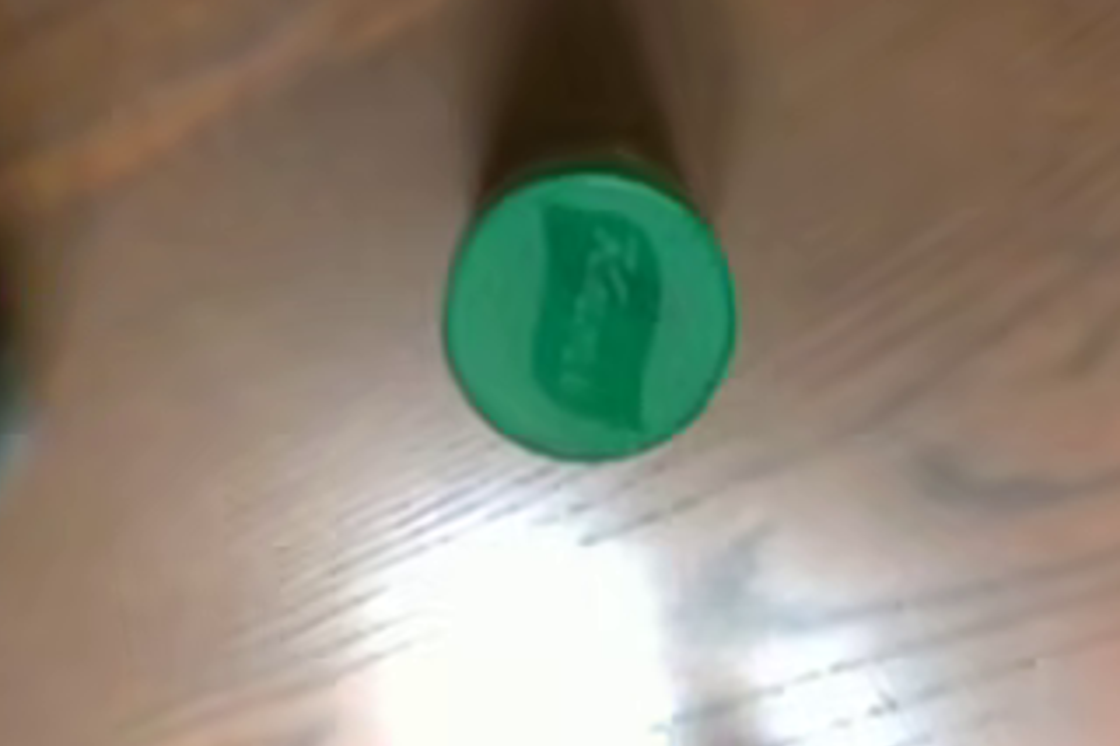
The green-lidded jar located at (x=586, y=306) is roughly 6.3 cm across.
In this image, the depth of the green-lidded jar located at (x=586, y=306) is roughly 24.9 cm.
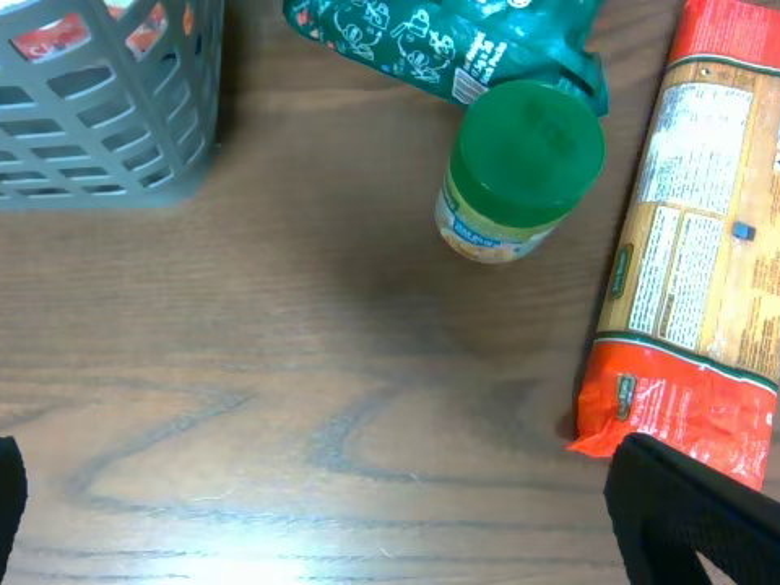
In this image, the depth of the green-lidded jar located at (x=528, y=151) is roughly 23.7 cm.
